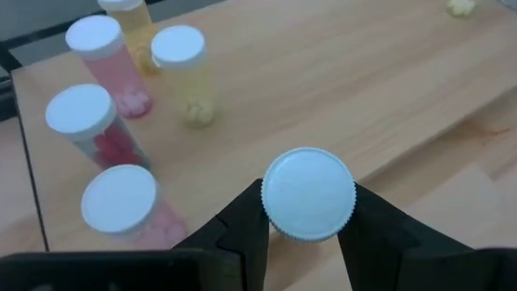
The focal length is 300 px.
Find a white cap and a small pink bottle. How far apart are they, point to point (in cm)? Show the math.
White cap: at (309, 187), depth: about 8.3 cm
Small pink bottle: at (95, 38), depth: about 14.6 cm
Difference across the image: about 11.6 cm
Depth difference = 14.6 - 8.3 = 6.3 cm
Distance = sqrt(difference across the image^2 + depth difference^2) = sqrt(11.6^2 + 6.3^2) = 13.2 cm
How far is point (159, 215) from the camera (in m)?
0.117
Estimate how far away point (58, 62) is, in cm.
22.4
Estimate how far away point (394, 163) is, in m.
0.193
